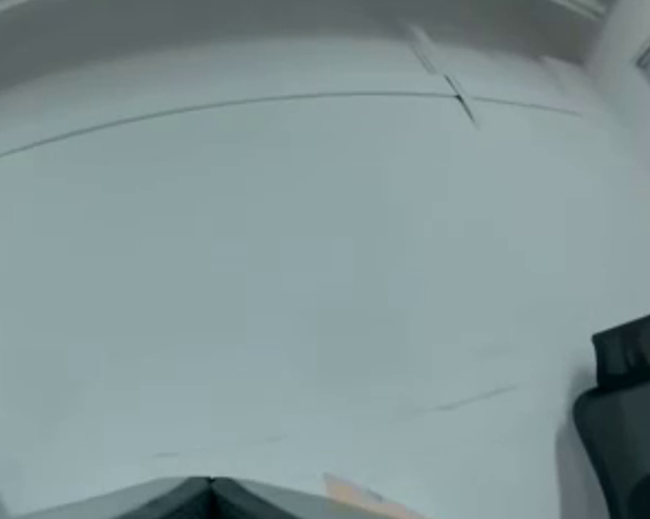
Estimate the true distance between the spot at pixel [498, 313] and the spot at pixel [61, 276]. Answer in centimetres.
approx. 128.1 cm
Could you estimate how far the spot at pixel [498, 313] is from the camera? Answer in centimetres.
approx. 101.0 cm
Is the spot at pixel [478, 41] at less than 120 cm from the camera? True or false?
false
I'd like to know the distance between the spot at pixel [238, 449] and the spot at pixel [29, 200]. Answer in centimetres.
approx. 100.8 cm
